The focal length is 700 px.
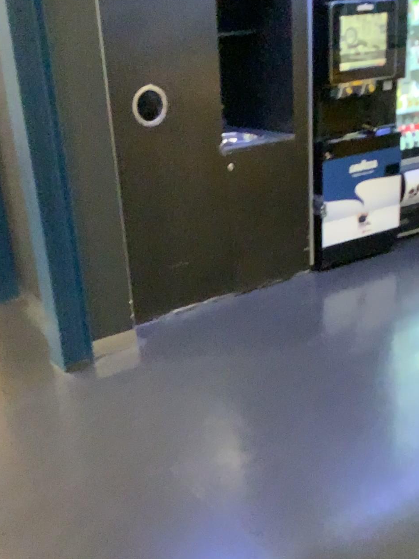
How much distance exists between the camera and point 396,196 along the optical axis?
4599mm

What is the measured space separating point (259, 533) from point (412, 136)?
3.39 m

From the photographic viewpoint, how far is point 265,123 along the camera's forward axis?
159 inches

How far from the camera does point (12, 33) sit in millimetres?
2773

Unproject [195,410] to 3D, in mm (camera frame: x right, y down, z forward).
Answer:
(-55, 535, 2867)

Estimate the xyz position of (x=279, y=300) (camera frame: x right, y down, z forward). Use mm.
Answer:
(389, 115, 3908)

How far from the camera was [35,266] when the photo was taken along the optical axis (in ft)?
10.5

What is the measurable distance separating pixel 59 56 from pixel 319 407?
70.1 inches

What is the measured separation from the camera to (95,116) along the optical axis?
10.2 ft

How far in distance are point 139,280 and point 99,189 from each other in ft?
1.93

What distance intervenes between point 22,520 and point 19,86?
5.41ft

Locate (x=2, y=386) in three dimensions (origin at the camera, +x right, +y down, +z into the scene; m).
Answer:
(-0.93, 0.48, 3.16)

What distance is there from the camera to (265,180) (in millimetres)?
3950

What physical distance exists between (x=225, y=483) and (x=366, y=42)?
2.72 m

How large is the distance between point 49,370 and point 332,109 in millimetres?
2245

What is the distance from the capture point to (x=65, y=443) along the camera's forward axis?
8.82 feet

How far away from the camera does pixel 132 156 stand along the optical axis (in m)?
3.46

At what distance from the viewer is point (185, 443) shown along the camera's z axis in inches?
104
